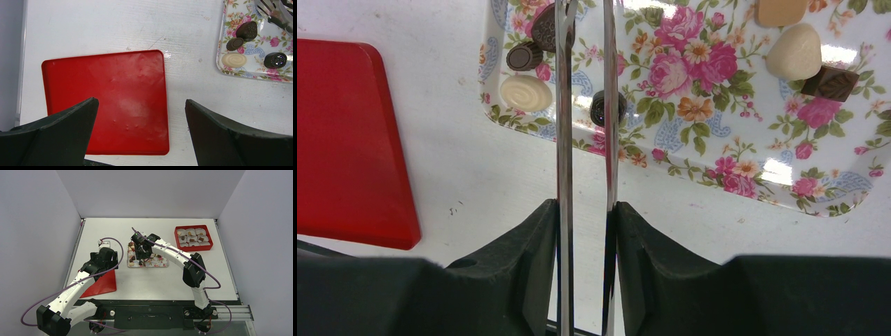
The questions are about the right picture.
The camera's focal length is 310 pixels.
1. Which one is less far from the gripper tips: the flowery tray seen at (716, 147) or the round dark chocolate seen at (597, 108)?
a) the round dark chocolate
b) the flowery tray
a)
